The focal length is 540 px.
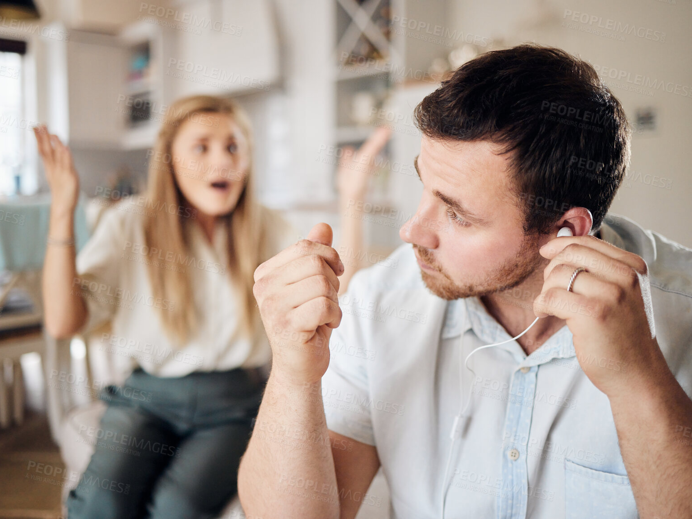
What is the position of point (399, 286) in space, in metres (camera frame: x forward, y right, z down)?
(1.06, 0.10, 0.05)

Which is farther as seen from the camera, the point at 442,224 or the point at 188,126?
the point at 188,126

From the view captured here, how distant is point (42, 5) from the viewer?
4816mm

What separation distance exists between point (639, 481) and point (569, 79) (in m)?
0.61

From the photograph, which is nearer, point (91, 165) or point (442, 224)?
point (442, 224)

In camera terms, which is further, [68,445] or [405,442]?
[68,445]

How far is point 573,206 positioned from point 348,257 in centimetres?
84

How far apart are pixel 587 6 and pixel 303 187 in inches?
85.4

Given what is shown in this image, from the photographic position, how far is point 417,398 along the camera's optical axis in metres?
0.93

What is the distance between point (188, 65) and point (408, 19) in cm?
226

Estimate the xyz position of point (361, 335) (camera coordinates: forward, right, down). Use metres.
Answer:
(0.99, 0.03, 0.14)

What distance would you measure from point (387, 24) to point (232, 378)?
2.48 meters

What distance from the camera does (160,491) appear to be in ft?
4.09

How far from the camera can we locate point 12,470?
2.19 metres

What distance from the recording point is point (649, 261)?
0.94 meters

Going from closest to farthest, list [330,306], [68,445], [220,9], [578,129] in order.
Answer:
[330,306], [578,129], [68,445], [220,9]

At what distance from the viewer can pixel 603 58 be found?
2.44 meters

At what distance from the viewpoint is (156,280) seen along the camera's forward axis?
5.08ft

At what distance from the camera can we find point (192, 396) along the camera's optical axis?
1.43m

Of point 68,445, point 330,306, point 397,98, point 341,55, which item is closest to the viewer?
point 330,306

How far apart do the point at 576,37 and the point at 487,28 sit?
0.50 m

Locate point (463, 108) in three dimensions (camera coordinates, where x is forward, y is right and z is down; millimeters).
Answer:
(871, 189, -243)

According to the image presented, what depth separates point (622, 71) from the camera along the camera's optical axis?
7.90ft
